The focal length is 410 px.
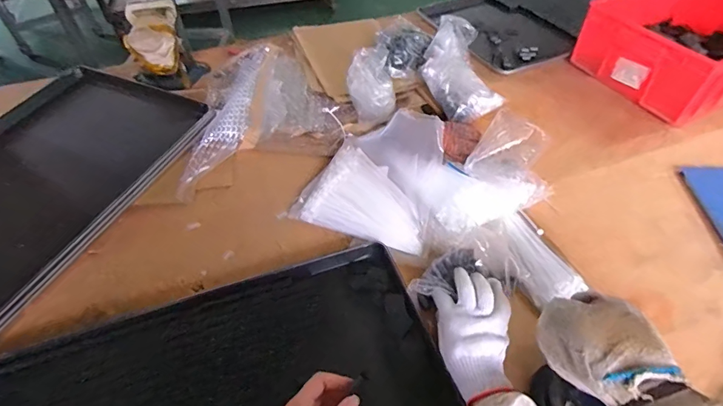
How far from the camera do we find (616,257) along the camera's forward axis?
2.101ft

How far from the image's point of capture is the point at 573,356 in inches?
16.77

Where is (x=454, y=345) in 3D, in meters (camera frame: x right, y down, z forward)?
(0.115, 0.177, 0.510)

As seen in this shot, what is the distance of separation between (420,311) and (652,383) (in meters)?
0.276

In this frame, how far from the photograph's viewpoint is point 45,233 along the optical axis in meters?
0.861

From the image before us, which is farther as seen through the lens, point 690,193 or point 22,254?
point 22,254

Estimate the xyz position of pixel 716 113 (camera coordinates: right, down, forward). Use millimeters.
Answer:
(755, -190, 875)

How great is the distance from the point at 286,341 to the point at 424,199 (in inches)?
12.24

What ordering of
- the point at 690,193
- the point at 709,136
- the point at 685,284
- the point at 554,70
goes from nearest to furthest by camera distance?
the point at 685,284
the point at 690,193
the point at 709,136
the point at 554,70

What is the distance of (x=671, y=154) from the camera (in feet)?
2.608

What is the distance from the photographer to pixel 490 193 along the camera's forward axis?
2.294ft

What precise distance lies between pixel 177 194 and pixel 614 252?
73.2 centimetres

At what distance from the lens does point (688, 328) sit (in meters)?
0.564

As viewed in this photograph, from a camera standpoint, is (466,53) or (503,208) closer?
(503,208)

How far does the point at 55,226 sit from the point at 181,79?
1.378ft

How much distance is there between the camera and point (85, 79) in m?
0.917

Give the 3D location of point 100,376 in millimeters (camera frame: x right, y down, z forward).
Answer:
(-335, 223, 529)

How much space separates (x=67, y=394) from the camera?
51.3 centimetres

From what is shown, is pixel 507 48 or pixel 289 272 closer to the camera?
pixel 289 272

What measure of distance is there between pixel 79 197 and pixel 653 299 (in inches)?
41.85

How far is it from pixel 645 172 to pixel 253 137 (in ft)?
2.320

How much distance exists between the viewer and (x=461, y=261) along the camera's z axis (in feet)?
2.016

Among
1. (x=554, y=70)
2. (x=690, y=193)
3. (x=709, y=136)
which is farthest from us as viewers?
(x=554, y=70)
